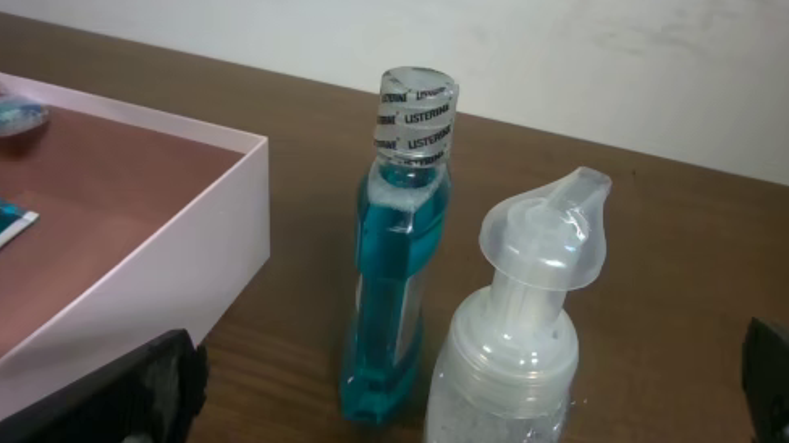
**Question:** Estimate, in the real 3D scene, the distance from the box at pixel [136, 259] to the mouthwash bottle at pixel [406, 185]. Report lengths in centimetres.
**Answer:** 11.8

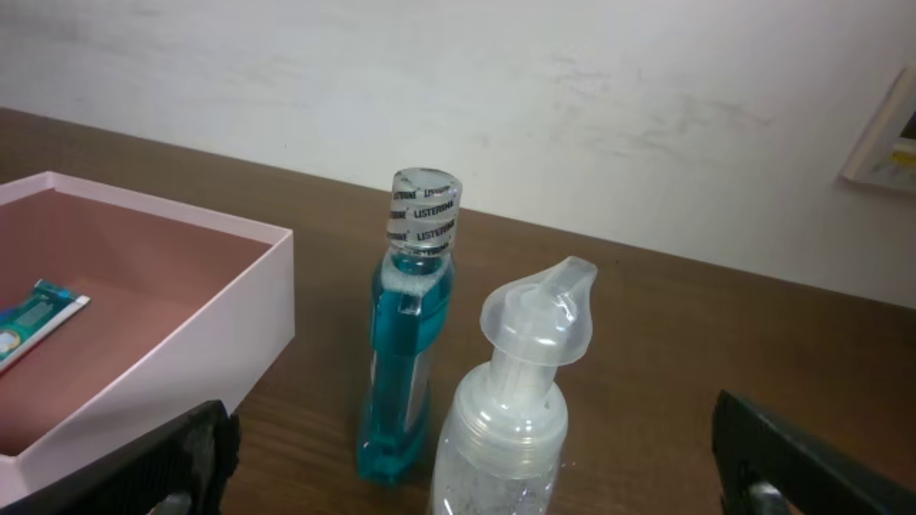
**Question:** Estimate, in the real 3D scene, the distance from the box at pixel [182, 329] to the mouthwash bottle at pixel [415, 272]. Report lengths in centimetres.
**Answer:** 11.6

